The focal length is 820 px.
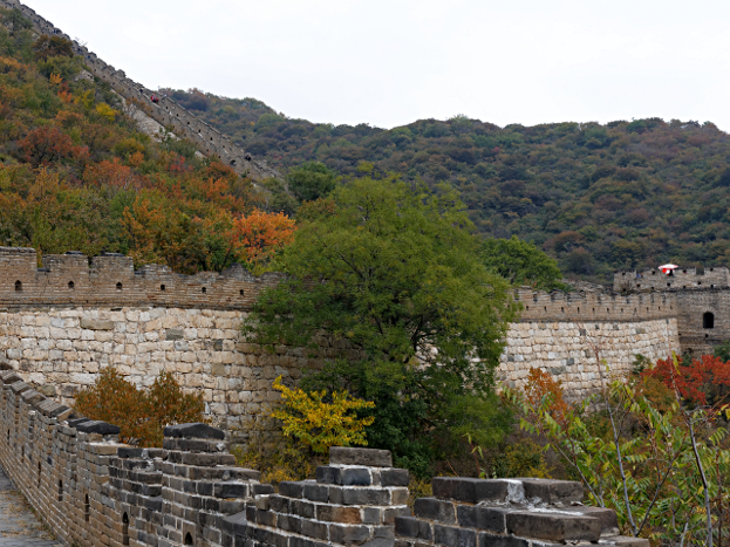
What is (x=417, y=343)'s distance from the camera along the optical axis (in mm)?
21205

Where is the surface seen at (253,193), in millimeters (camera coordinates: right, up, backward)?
(-6191, 4432, -45632)

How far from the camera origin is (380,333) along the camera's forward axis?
2062 centimetres

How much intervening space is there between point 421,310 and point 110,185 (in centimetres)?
2011

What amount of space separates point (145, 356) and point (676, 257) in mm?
50880

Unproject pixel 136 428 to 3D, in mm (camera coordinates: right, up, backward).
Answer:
(-4345, -2942, -15626)

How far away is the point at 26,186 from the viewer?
3153cm

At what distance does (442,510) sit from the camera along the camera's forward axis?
15.9ft

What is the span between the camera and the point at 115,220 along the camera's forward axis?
2756 cm

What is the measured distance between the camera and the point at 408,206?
2210 centimetres

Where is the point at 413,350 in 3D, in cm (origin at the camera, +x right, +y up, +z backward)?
(117, -188, -1991)

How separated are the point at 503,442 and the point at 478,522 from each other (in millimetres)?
18829

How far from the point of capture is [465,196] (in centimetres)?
7734

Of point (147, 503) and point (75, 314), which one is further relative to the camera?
point (75, 314)

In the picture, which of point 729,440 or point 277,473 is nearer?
point 277,473

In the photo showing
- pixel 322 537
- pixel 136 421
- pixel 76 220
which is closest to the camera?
pixel 322 537

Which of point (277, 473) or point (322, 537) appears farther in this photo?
point (277, 473)

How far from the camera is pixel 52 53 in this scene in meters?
56.6

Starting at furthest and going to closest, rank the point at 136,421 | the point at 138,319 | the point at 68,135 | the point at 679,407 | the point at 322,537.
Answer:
the point at 68,135, the point at 138,319, the point at 136,421, the point at 679,407, the point at 322,537

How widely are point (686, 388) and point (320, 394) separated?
15.1 metres

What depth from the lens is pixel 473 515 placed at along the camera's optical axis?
14.9ft

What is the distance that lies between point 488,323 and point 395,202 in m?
4.28

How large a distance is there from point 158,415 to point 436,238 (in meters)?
8.90
